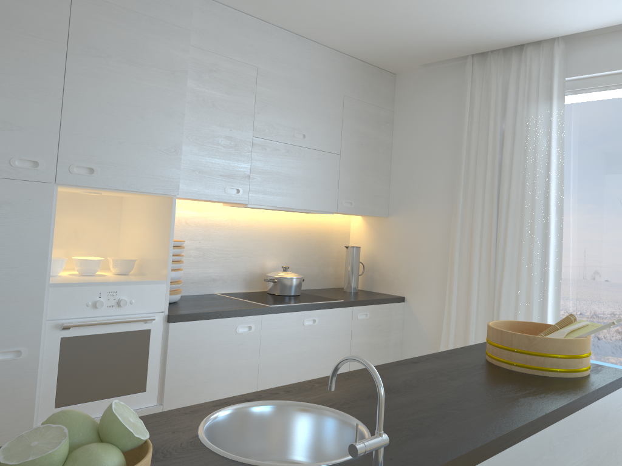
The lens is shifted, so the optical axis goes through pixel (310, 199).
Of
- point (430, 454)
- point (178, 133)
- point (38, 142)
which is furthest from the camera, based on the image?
point (178, 133)

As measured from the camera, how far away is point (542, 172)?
3.37m

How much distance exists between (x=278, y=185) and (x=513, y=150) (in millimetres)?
1536

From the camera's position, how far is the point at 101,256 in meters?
3.03

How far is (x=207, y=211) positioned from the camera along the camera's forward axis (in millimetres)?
3534

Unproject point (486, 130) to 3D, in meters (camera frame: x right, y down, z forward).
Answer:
(1.20, -0.47, 3.65)

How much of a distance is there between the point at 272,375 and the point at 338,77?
2068 millimetres

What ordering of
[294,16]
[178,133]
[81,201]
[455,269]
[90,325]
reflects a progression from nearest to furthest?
[90,325], [178,133], [81,201], [294,16], [455,269]

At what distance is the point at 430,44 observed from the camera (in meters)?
3.60

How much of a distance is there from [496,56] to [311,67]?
1.26 meters

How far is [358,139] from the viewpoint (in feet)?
13.1

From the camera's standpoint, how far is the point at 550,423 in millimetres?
1521

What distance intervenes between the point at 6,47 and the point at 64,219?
103cm

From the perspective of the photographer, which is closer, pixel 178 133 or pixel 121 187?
pixel 121 187

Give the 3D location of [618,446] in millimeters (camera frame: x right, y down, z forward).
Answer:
(1125, 907, 1965)

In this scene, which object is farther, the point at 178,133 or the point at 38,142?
the point at 178,133

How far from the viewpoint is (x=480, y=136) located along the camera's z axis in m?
3.69

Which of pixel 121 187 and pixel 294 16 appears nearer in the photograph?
pixel 121 187

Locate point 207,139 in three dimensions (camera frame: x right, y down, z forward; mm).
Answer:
(-592, -339, 3071)

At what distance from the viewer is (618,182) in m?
3.19

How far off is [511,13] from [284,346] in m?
2.33

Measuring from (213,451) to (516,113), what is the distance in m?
3.06

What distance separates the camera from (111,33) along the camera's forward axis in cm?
247
